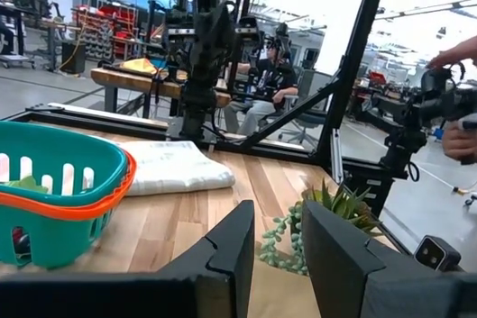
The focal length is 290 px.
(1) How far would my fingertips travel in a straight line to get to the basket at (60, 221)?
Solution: 248mm
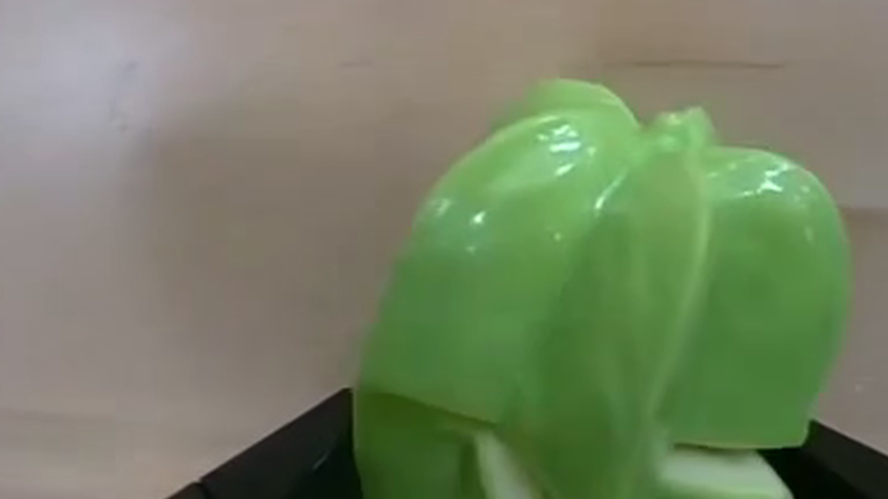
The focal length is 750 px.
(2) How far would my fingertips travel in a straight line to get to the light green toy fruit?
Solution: 35mm
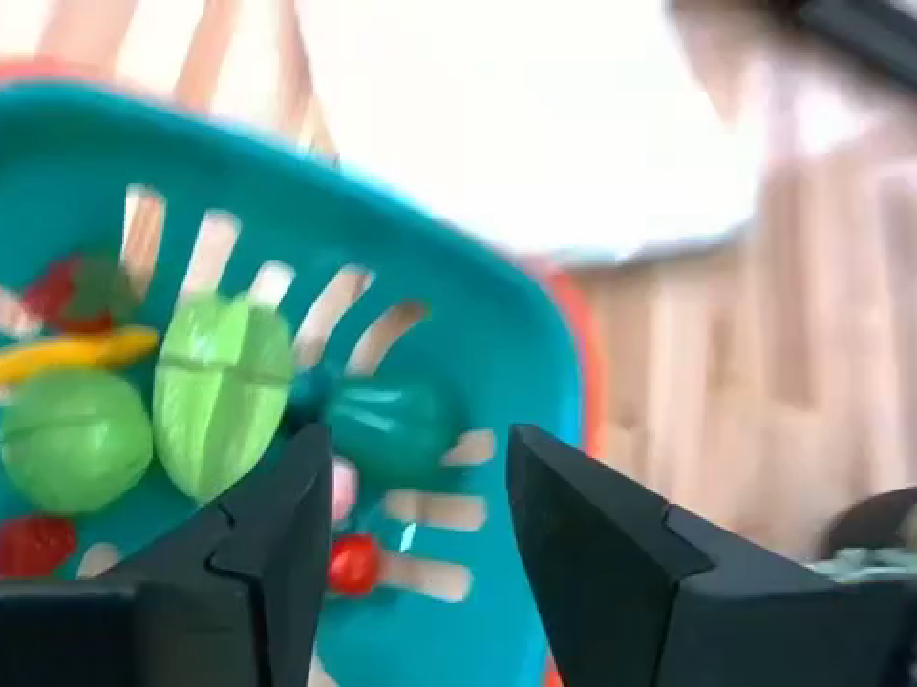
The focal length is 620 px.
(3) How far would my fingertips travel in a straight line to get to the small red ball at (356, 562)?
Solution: 152mm
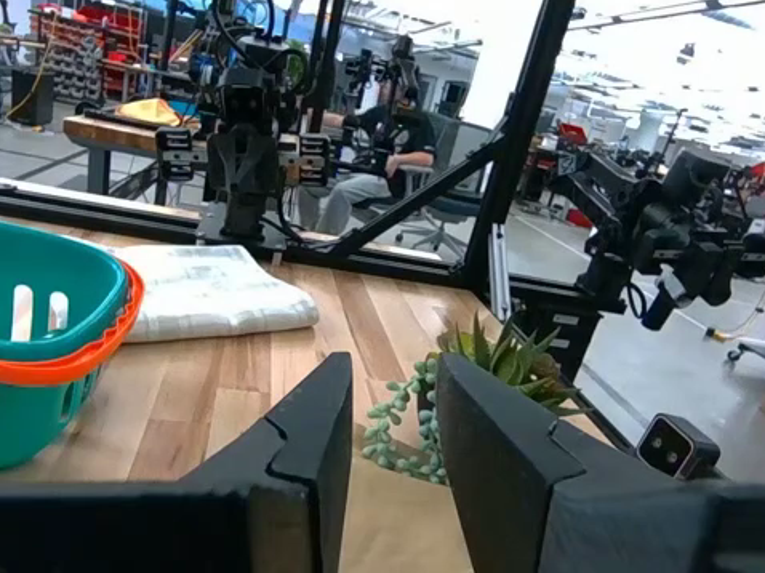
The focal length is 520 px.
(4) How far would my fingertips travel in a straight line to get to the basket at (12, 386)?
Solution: 247mm
